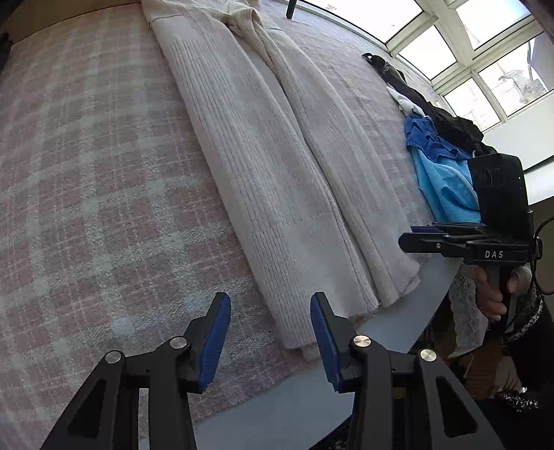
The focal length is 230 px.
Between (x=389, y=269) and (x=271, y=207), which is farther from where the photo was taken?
(x=389, y=269)

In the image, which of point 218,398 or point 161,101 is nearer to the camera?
point 218,398

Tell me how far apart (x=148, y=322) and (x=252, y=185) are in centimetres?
10.8

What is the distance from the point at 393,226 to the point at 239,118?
18.1cm

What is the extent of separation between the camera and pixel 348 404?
14.6 centimetres

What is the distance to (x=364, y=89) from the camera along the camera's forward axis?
13.33 inches

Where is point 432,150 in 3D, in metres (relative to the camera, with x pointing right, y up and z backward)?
(0.275, 0.136, -0.320)

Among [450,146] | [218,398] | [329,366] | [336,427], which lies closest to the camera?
[329,366]

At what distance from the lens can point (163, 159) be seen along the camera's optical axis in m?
0.14

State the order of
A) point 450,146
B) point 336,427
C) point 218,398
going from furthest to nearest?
1. point 450,146
2. point 336,427
3. point 218,398

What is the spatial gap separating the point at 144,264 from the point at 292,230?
9.8 centimetres

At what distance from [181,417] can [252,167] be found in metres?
0.14

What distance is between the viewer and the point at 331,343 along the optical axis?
3.04 inches

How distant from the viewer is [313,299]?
10.8cm

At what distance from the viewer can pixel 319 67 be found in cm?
29.2

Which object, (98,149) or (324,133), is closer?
(98,149)

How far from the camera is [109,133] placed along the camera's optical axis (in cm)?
12.8

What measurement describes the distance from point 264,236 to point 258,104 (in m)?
0.11

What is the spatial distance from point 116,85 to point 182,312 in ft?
0.66

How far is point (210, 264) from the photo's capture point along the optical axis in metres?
0.14

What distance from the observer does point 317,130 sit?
212 millimetres

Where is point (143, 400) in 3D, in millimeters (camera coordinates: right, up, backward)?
(-81, -106, -89)

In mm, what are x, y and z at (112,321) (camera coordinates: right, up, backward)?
(-97, -55, -99)
